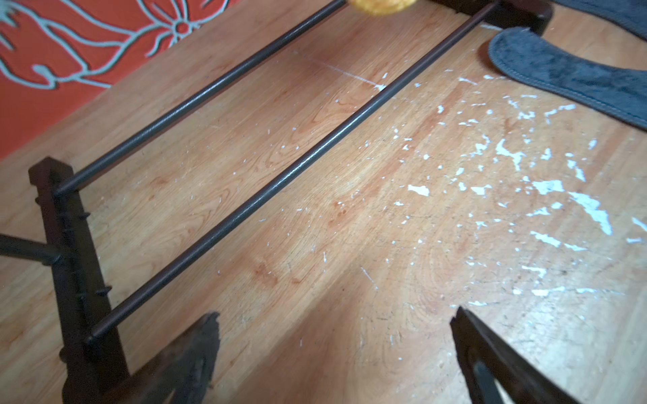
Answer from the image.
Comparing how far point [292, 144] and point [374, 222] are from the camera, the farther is point [292, 144].
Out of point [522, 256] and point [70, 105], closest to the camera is point [522, 256].
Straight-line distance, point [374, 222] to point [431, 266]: 5.9 cm.
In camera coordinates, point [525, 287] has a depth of 17.6 cm.
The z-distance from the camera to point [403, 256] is 20.0 cm.
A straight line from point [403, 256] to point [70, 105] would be 53.7 cm long.
